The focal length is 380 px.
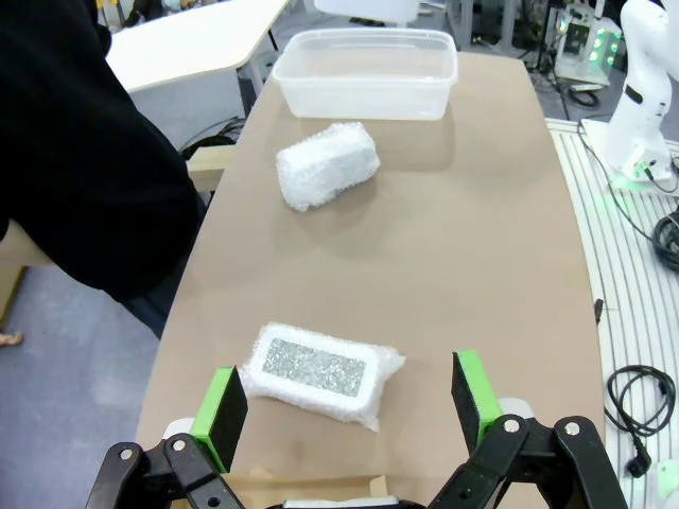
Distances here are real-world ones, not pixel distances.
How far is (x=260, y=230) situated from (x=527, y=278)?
1.299 ft

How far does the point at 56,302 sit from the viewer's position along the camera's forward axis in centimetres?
169.1

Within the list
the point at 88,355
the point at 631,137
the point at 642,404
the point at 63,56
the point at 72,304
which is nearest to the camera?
the point at 63,56

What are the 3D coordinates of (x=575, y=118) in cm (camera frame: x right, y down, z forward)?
(136.2, -83.4, 186.2)

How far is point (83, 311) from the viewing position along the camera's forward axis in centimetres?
164.3

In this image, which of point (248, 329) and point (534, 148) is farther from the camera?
point (534, 148)

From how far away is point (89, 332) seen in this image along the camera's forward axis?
157.7 cm

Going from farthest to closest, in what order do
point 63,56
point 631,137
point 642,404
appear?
point 631,137 → point 642,404 → point 63,56

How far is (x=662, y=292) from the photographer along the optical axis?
1.895ft

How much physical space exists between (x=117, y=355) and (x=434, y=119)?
1605 millimetres

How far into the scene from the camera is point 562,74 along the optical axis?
6.636 feet

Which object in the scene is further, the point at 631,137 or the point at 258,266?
the point at 631,137

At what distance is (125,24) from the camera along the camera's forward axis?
3282 mm

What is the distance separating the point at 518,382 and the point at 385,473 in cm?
19.1

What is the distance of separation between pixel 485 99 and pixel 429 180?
0.883ft

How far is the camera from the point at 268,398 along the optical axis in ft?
1.46

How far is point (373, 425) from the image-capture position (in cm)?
39.4

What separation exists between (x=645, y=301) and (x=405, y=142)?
0.55 metres

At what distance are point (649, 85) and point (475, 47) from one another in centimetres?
190.7

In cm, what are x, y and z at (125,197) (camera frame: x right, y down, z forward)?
(-35.6, -10.4, 56.2)

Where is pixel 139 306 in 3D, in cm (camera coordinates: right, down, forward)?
(-41.8, 9.5, 71.9)

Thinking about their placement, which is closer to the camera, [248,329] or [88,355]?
[248,329]

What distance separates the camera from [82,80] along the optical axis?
1.418ft
